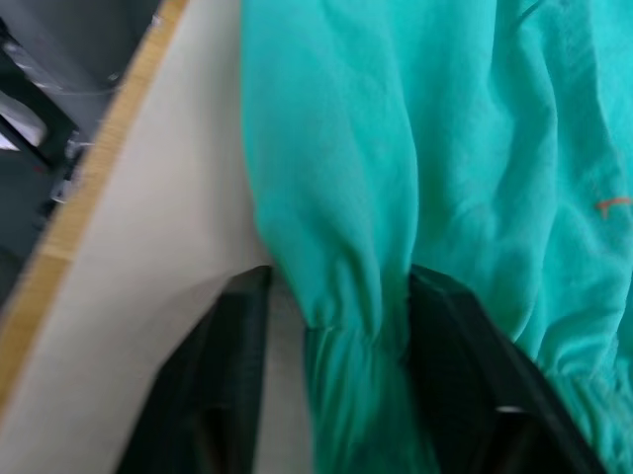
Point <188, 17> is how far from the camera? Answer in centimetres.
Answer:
12.0 centimetres, roughly.
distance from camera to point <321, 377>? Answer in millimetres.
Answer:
Approximately 80 millimetres.
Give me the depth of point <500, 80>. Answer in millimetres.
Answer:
About 115 millimetres.
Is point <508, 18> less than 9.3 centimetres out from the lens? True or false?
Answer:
false
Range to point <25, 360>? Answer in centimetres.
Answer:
Point <25, 360> sits about 8.5 centimetres away.
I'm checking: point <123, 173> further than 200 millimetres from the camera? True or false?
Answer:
false
